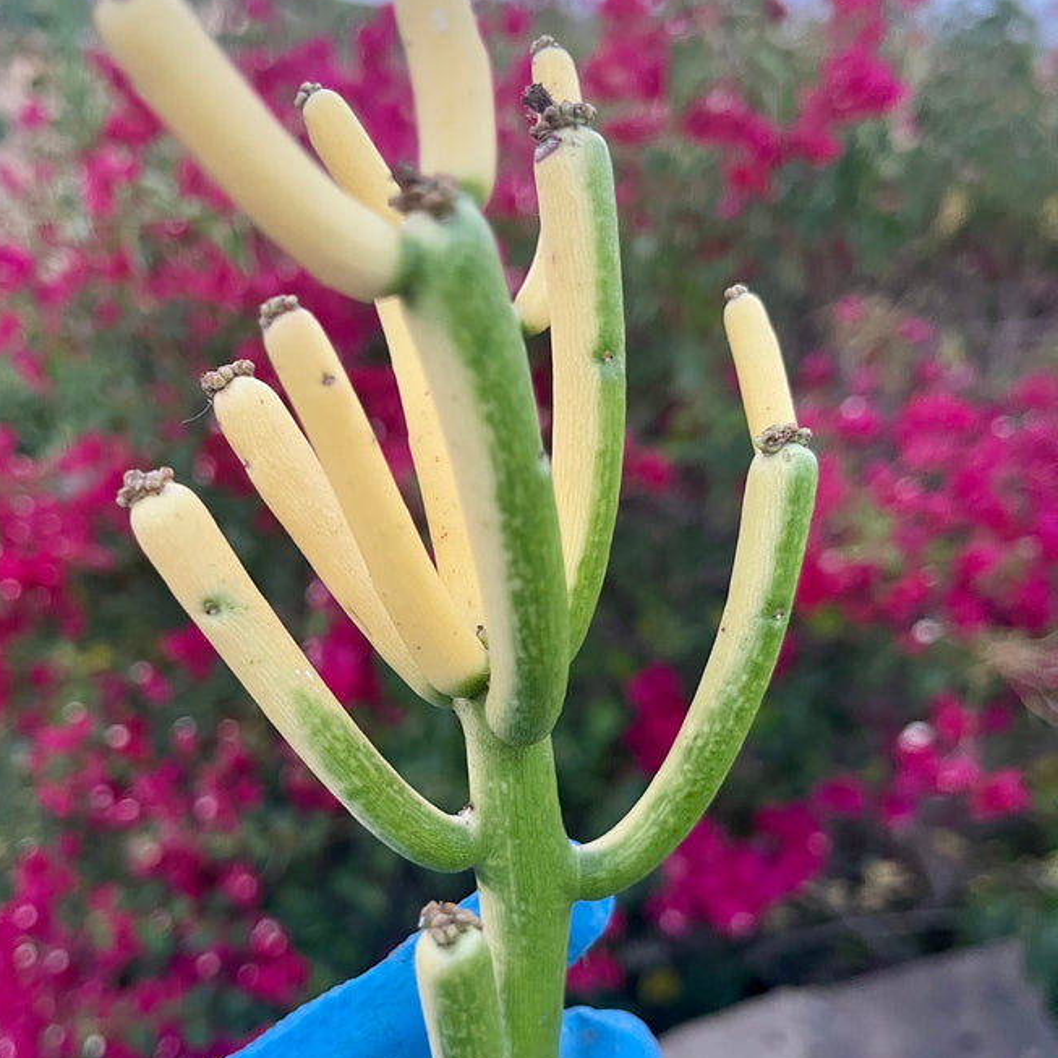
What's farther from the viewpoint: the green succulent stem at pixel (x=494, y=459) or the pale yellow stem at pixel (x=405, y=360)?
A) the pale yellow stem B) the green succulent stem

A

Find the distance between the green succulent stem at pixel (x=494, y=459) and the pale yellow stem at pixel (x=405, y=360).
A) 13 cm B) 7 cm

B

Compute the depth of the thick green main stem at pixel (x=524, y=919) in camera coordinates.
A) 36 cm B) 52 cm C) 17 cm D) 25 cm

D

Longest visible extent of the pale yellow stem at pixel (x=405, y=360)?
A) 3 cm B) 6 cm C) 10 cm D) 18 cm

C

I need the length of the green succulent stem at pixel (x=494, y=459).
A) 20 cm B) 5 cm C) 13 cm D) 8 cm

D

